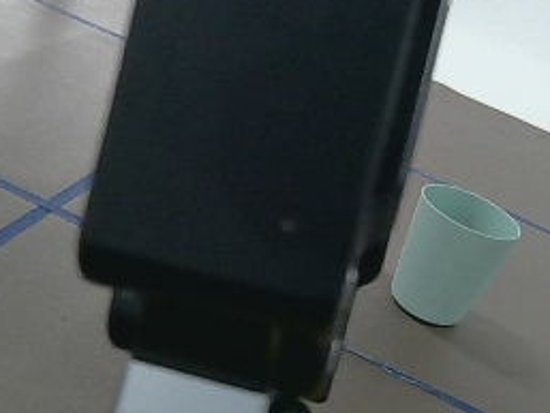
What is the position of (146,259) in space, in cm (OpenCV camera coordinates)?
(-1.3, 0.5, 9.7)

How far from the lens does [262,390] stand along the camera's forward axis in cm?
10.7

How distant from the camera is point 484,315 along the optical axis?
2.567 feet

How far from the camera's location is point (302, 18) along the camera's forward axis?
0.095m

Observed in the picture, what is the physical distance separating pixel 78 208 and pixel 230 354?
60.5 centimetres

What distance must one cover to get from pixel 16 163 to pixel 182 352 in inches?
25.25

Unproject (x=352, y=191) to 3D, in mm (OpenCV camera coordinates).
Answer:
(7, -1, 96)

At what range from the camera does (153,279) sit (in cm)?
9.7

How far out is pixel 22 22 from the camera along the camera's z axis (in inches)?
39.06

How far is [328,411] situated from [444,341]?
16.3 centimetres

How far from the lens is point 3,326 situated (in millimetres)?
546

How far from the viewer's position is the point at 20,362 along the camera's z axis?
1.715 feet

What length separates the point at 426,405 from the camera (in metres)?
0.631

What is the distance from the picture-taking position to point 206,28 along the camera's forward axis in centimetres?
9.5

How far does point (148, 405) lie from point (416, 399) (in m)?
0.547

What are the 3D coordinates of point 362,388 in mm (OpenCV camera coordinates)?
(55, 114, 621)
